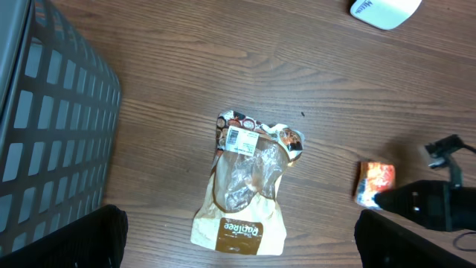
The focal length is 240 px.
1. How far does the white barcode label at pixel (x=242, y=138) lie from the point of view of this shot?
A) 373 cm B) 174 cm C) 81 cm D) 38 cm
D) 38 cm
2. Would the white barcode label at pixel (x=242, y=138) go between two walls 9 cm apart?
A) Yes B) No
A) Yes
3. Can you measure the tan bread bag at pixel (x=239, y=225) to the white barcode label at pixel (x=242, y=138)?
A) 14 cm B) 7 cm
A) 14 cm
